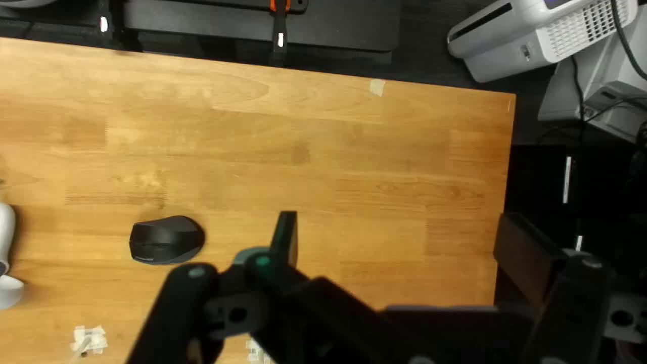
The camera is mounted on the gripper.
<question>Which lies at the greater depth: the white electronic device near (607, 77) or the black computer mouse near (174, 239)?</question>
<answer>The white electronic device</answer>
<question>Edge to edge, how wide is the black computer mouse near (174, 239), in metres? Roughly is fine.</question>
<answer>0.06 meters</answer>
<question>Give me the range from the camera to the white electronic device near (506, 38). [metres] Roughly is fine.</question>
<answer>1.12 meters</answer>
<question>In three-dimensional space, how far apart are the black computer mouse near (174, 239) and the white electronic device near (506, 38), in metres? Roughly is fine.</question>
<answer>1.10 meters</answer>
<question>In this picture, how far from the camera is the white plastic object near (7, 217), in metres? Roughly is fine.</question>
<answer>0.49 meters</answer>
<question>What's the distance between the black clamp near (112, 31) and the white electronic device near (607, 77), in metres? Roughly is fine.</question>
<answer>1.38 meters</answer>
